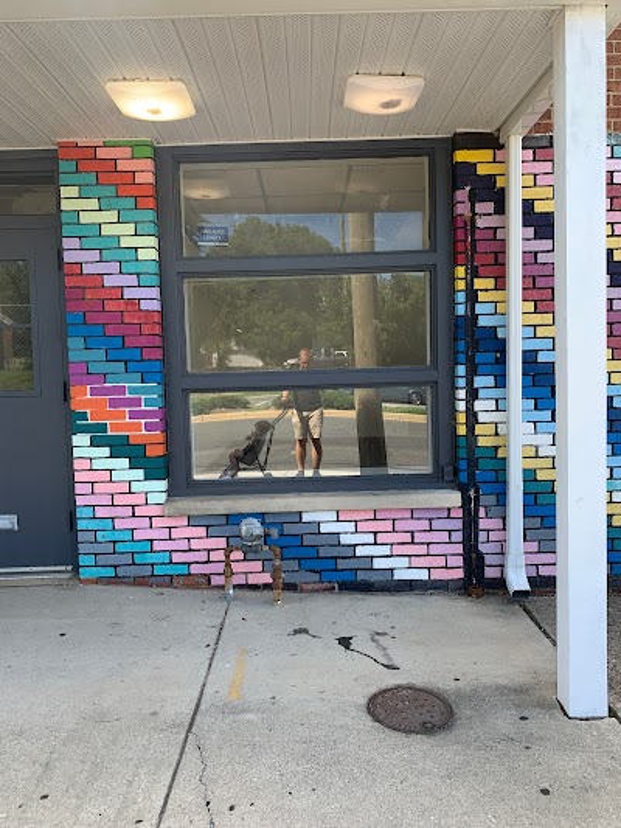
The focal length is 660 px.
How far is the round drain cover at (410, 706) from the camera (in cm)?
284.2
